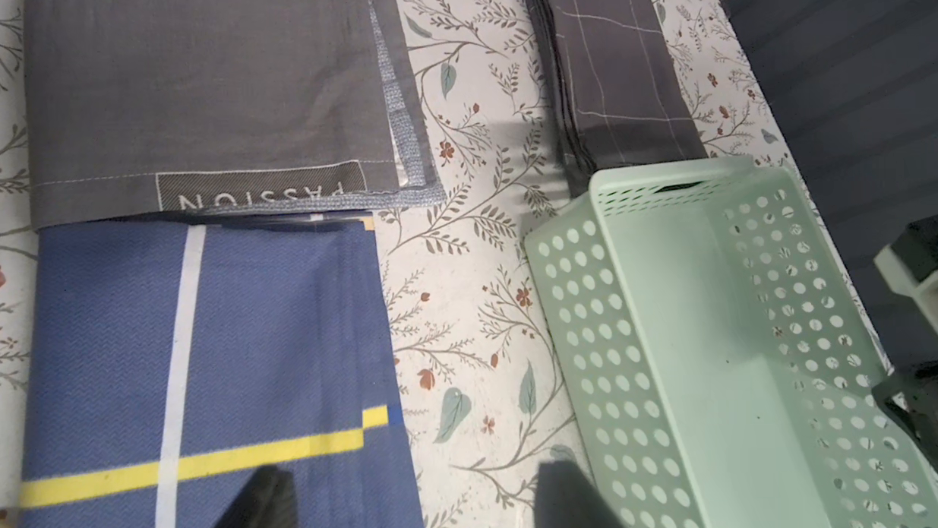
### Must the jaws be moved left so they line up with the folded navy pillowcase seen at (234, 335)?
yep

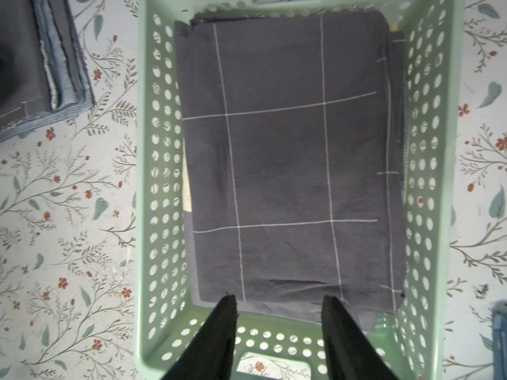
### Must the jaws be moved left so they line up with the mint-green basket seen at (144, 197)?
yep

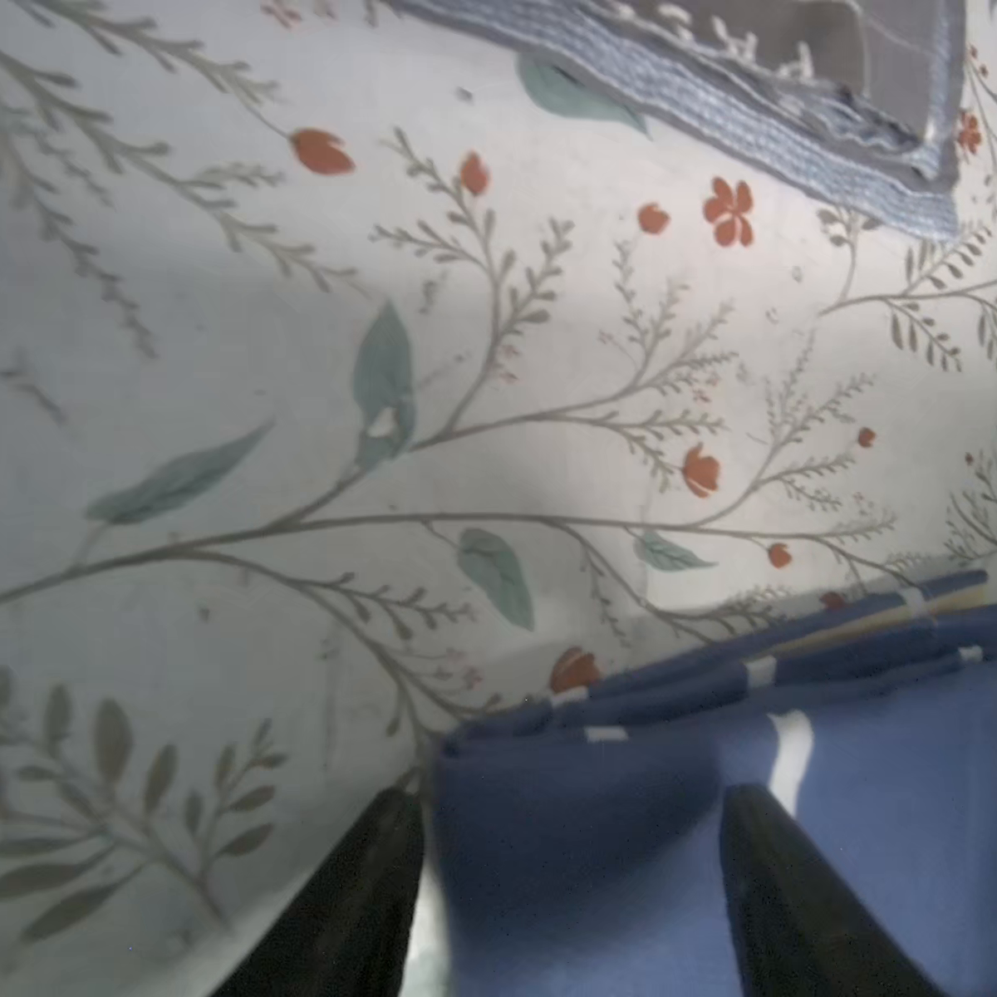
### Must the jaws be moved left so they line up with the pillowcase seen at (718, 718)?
nope

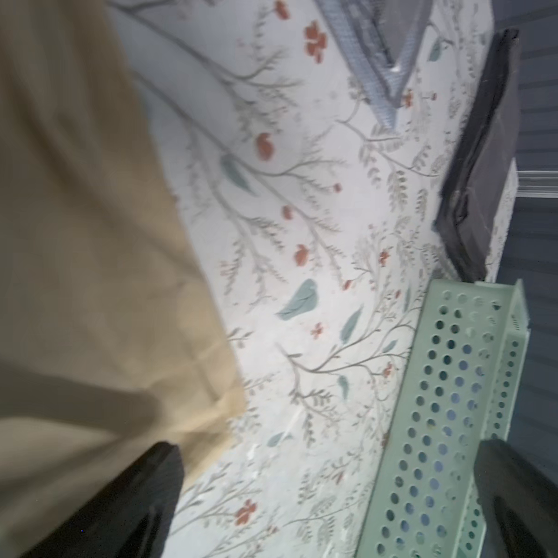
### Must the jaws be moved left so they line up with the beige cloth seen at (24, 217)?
yep

